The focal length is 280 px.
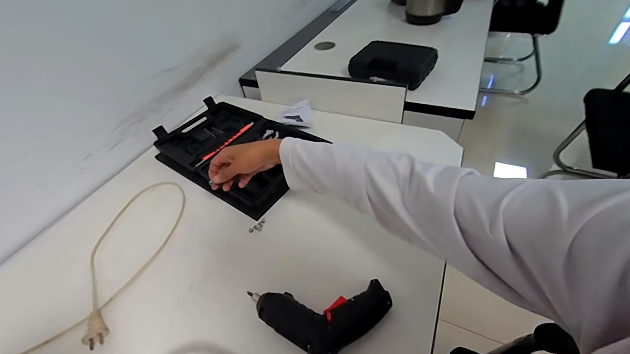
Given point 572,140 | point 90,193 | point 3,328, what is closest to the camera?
point 3,328

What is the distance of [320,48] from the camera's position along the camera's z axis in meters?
1.04

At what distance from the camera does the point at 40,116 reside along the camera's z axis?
1.931ft

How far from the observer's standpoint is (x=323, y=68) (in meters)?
1.08

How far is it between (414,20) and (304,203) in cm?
96.9

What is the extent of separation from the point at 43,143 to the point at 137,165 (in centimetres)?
17.0

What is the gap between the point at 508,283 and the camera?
11.23 inches

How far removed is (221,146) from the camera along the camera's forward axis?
634 millimetres

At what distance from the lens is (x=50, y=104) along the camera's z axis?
60.5 cm

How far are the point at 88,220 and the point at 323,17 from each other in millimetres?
1179

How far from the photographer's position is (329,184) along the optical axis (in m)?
0.41

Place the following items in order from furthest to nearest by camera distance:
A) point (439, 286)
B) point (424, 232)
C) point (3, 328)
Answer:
point (3, 328), point (439, 286), point (424, 232)

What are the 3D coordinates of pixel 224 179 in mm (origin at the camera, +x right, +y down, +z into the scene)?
(-150, 4, 472)

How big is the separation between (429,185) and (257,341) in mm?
296

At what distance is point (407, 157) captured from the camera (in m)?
0.35

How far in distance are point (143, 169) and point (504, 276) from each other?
2.323ft

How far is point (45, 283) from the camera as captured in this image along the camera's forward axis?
0.51 meters

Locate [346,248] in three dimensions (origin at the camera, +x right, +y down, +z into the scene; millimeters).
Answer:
(50, 114, 450)

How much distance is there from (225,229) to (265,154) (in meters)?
0.17

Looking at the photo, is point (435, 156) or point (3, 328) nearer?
point (3, 328)

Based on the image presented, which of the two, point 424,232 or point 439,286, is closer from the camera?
point 424,232

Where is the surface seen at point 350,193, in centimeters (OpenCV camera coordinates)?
(4.9, 2.3, 39.3)
